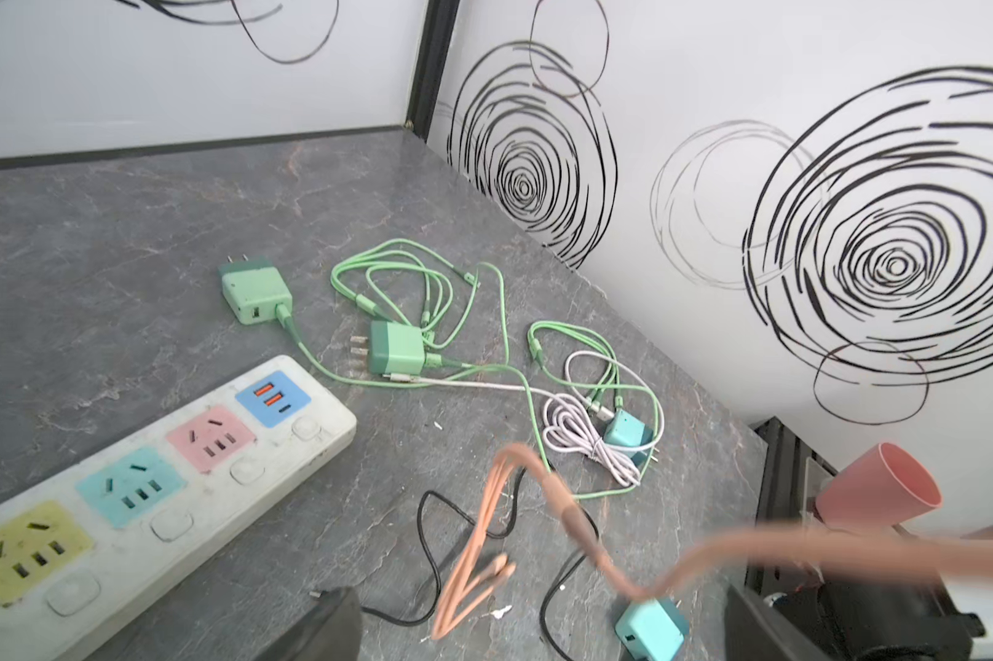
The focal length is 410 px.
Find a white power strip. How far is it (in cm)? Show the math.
Position in the image: (159, 498)
Edges: (70, 467), (168, 589)
Size in pixels = sqrt((168 - 70)^2 + (589 - 467)^2) = 156 px
True size ≈ 8.2 cm
Depth = focal length * true size / size in pixels = 410 * 8.2 / 156 = 21.6 cm
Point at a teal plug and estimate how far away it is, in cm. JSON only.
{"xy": [651, 626], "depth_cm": 31.7}
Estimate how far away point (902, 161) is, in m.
0.434
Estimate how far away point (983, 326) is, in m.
0.459
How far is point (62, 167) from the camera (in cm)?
35.7
